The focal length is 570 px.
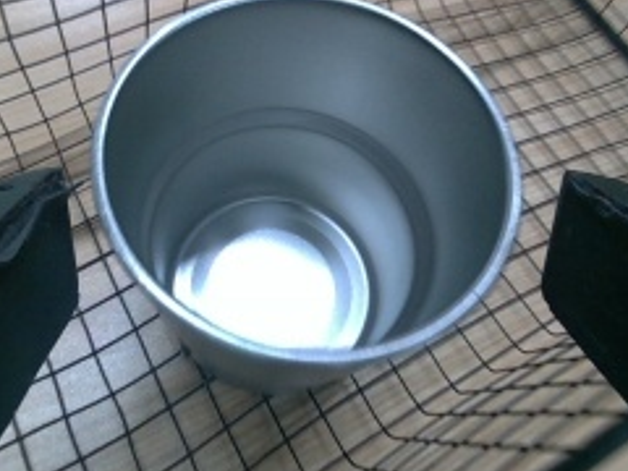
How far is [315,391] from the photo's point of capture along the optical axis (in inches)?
6.71

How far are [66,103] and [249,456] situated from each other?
13.1 cm

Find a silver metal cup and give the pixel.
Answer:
(310, 187)

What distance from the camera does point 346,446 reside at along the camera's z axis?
0.168 metres

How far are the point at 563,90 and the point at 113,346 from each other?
7.98 inches

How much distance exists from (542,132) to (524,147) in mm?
12

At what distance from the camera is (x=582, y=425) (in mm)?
186

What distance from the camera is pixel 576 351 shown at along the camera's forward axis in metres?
0.195

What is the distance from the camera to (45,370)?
0.158 metres

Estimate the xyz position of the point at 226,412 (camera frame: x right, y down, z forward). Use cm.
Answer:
(-2.5, 5.0, 16.3)

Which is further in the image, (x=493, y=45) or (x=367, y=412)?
(x=493, y=45)

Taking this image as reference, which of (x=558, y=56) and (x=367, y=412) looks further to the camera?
(x=558, y=56)

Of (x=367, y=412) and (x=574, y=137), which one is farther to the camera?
(x=574, y=137)

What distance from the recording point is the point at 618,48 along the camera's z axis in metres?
0.257

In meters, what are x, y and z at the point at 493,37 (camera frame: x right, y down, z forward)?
(0.076, -0.085, 0.245)

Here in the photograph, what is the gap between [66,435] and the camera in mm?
152

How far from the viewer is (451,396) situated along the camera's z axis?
0.180 m

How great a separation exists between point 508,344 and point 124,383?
12.1 centimetres
